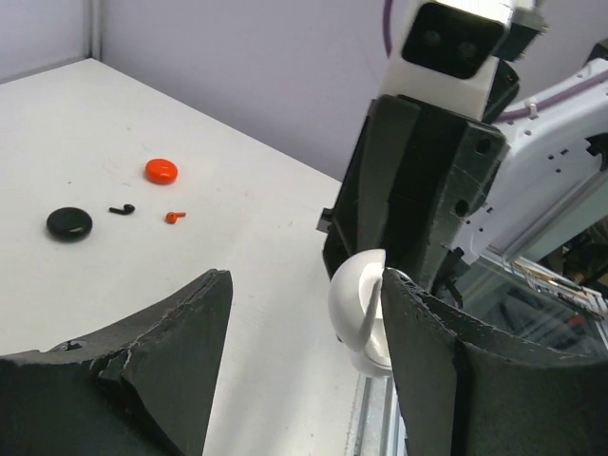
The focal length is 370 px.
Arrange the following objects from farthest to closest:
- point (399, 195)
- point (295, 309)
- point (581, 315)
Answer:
point (581, 315) → point (295, 309) → point (399, 195)

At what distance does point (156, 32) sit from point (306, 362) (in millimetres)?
715

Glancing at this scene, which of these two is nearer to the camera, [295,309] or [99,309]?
[99,309]

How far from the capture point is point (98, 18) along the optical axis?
76.3 cm

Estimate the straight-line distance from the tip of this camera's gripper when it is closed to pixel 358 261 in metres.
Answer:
0.024

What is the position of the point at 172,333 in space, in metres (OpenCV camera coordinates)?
(-0.031, 0.024, 0.086)

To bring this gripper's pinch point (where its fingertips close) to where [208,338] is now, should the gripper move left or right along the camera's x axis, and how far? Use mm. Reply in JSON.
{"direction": "left", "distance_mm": 30}

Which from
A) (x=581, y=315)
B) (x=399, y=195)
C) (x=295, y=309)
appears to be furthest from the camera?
(x=581, y=315)

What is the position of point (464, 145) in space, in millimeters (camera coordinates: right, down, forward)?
(80, -43, 185)

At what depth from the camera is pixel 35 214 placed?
464mm

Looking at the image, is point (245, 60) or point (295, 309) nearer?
point (295, 309)

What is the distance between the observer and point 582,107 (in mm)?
348

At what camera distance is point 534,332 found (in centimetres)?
78.4

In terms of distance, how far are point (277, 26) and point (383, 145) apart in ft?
2.019

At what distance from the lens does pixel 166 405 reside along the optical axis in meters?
0.083

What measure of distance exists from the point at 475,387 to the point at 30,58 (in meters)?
0.881

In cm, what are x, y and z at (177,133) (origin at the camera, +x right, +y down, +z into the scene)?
(-23.9, -18.4, 69.7)

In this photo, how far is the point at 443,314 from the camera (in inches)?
3.71

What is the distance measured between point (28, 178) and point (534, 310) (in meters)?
0.957

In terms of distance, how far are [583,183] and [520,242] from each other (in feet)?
0.548

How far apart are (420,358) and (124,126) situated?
2.278 ft

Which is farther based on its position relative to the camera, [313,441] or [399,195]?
[313,441]

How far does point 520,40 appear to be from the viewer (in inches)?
6.80

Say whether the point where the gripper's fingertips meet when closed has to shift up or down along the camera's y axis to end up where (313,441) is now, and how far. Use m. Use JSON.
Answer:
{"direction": "down", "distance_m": 0.206}

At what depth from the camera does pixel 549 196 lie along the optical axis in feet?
1.482

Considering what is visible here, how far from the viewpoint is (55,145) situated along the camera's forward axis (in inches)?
21.97

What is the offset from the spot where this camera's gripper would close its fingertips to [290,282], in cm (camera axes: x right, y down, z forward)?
(-2.1, 5.6, 39.2)
